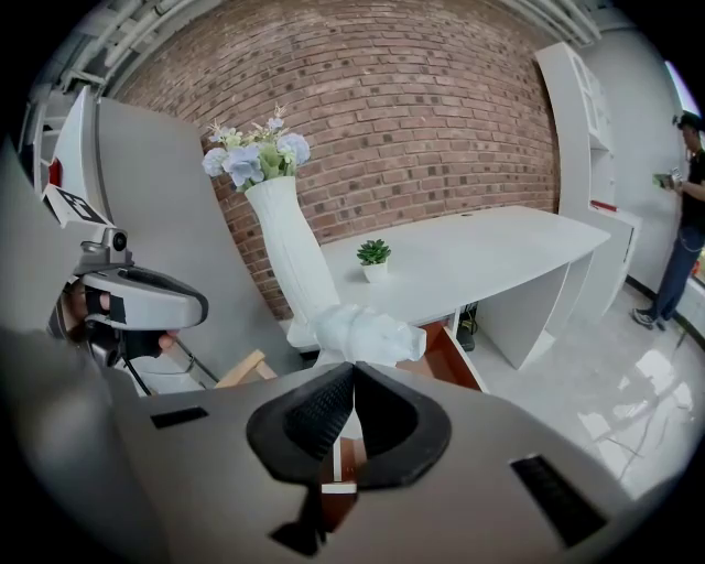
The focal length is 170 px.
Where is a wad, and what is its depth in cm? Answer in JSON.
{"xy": [369, 331], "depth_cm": 12.2}
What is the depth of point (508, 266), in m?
0.293
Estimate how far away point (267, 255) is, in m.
0.804
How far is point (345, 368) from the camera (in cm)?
9.7
